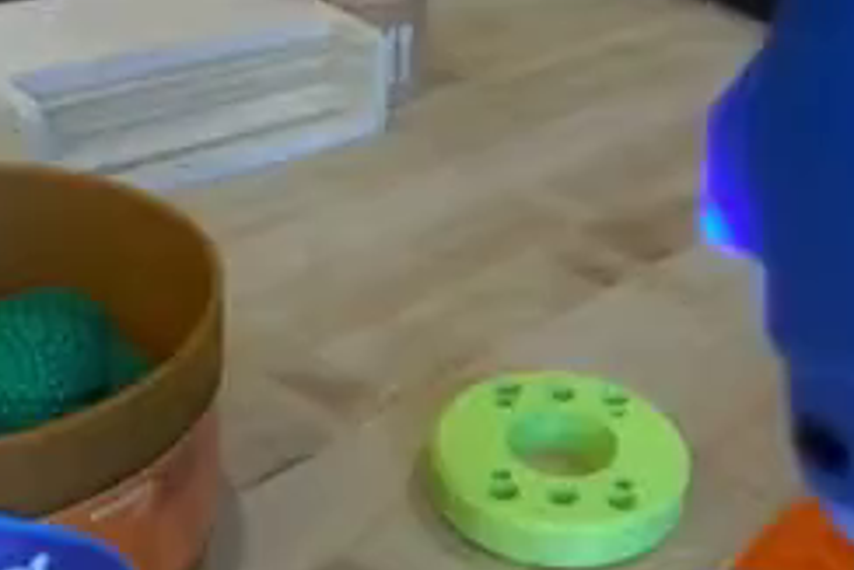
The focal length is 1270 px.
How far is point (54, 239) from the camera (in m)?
0.384
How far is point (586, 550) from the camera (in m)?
0.408
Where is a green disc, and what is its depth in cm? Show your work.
Position in the image: (558, 456)
Opposite edges: (432, 470), (687, 470)
Apparent size = 687 - 432 = 255 px
Actual size ~ 8.6 cm
Depth = focal length * actual size / apparent size = 1270 * 8.6 / 255 = 42.8 cm
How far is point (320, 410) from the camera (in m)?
0.467
